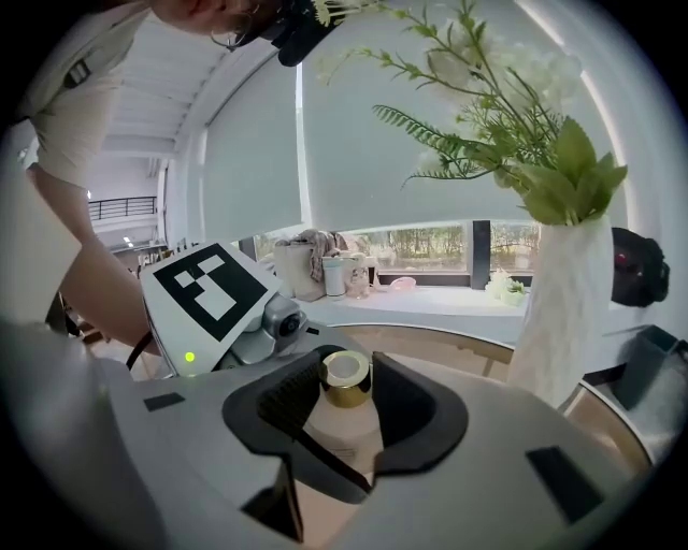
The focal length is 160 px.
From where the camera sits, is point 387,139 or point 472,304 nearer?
point 472,304

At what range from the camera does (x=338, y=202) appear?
78.0cm

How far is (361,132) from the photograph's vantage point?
637 millimetres

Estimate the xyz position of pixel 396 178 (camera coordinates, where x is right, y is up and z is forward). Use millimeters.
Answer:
(213, 401, 625)

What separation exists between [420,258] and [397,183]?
0.496m

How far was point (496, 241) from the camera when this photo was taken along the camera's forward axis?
619 mm

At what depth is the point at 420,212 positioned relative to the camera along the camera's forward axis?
612 mm

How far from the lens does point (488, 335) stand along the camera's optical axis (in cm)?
38.9

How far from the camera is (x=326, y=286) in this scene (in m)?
0.686

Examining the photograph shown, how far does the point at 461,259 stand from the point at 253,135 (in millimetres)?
1729

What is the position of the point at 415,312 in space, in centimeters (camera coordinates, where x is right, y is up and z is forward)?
(22.1, -12.7, 49.1)

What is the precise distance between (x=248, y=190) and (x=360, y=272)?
1122 mm

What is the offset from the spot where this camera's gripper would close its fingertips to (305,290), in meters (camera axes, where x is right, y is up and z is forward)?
(-0.168, -0.026, 0.585)

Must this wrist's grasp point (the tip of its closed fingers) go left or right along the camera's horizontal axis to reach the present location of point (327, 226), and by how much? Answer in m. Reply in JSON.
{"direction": "left", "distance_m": 0.093}

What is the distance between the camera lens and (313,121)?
73.4cm

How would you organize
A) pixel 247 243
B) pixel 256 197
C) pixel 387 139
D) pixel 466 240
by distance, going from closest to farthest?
1. pixel 387 139
2. pixel 466 240
3. pixel 256 197
4. pixel 247 243

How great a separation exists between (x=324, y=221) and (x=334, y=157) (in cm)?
34.3

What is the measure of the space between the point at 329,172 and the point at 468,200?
0.657 m

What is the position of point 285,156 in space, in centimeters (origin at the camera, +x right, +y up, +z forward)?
(-38.3, 73.2, 86.3)

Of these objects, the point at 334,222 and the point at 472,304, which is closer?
the point at 472,304

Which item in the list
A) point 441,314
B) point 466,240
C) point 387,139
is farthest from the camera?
point 466,240

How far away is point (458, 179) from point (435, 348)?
0.624 m

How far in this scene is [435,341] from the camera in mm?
264

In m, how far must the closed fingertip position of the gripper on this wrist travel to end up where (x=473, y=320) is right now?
0.502

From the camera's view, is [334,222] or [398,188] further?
[334,222]

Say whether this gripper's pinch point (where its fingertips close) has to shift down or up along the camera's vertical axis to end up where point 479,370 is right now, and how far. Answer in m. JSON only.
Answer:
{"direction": "down", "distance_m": 0.112}

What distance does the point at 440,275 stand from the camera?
2.299ft
